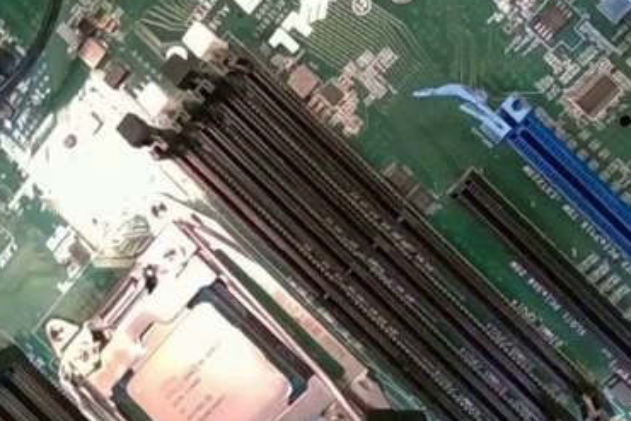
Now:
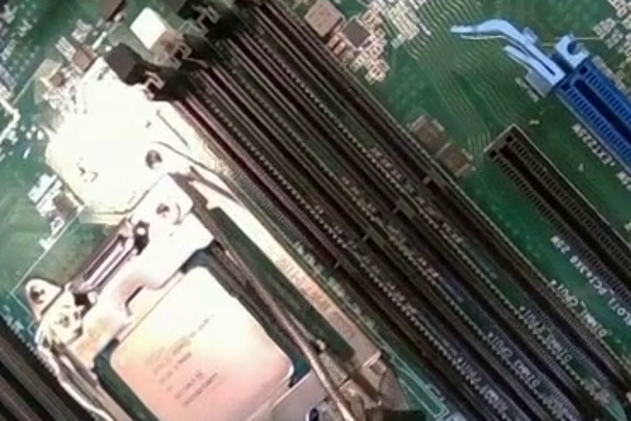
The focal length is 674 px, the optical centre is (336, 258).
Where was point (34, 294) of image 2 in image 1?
[54, 332]
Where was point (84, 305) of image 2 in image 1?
[101, 341]
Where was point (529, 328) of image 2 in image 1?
[496, 342]
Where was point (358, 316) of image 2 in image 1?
[347, 339]
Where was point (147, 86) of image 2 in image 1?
[153, 148]
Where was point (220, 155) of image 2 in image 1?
[218, 204]
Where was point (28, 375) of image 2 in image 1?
[50, 406]
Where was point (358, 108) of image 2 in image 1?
[338, 158]
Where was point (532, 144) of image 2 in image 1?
[489, 184]
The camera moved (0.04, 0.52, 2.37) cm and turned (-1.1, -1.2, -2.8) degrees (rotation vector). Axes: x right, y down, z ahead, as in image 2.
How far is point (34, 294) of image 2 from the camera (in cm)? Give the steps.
Same point in image 1: (54, 332)
Lens distortion: small
Without the rotation = (54, 332) rotated by (1.1, 1.2, 2.8) degrees = (68, 305)
Shift in x = 68 − 34 = 34 px
Pixels from centre = 68 − 336 = -268 px
Depth = (focal length × move right − pixels from centre × move ahead) ÷ shift = (674 × 0.04 − (-268) × 2.37) ÷ 34 = (26.96 − (-635.16)) ÷ 34 = 662.12 ÷ 34 = 19.5 cm
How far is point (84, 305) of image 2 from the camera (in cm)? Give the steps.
Same point in image 1: (101, 341)
Lens distortion: small
Without the rotation = (101, 341) rotated by (1.1, 1.2, 2.8) degrees = (114, 316)
Shift in x = 114 − 84 = 30 px
Pixels from centre = 114 − 336 = -222 px
Depth = (focal length × move right − pixels from centre × move ahead) ÷ shift = (674 × 0.04 − (-222) × 2.37) ÷ 30 = (26.96 − (-526.14)) ÷ 30 = 553.1 ÷ 30 = 18.4 cm
